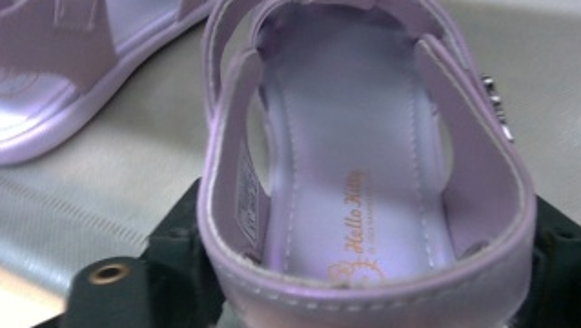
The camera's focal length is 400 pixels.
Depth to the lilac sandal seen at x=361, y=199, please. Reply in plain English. About 113 mm.
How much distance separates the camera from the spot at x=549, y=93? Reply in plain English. The spot at x=549, y=93 sits about 149 mm away.
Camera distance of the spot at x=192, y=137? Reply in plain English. Looks like 156 mm.
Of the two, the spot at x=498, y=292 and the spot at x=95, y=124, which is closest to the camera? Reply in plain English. Should be the spot at x=498, y=292.
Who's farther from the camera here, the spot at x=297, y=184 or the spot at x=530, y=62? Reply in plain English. The spot at x=530, y=62, by depth.
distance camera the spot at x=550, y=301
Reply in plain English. The camera is 66 mm from the spot at x=550, y=301.
